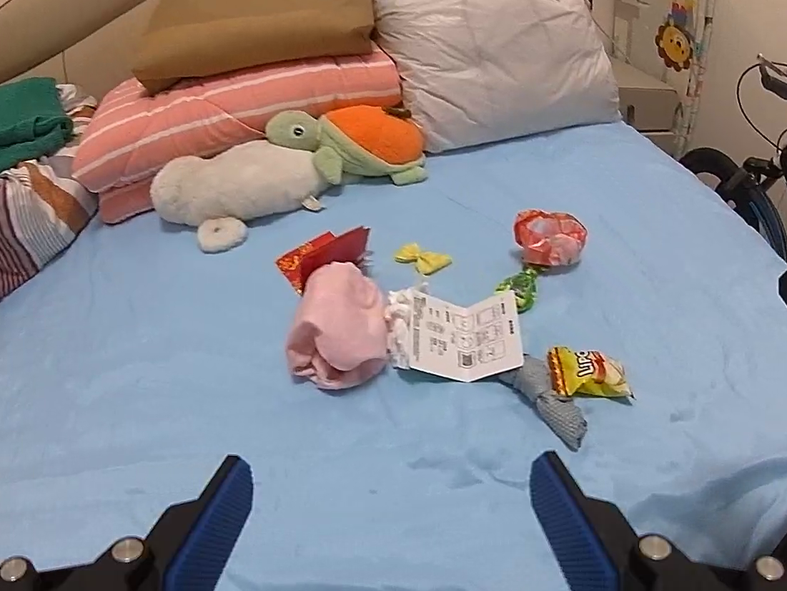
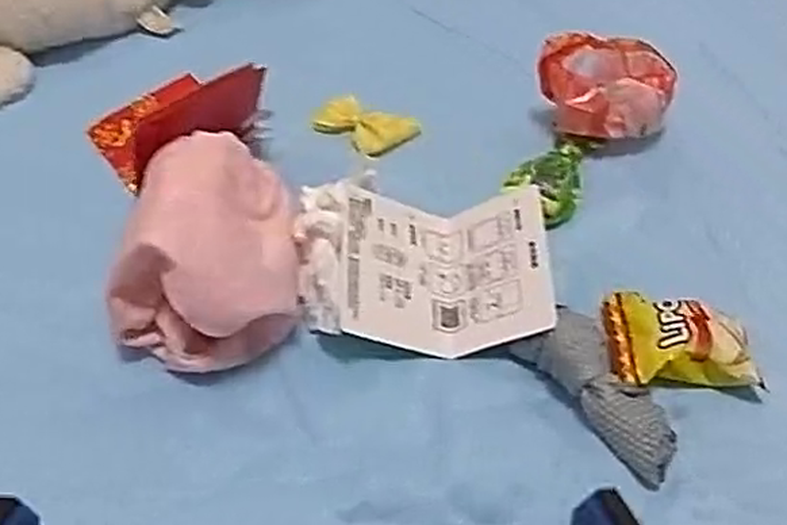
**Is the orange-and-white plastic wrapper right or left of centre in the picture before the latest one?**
right

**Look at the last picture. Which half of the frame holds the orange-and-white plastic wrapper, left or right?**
right

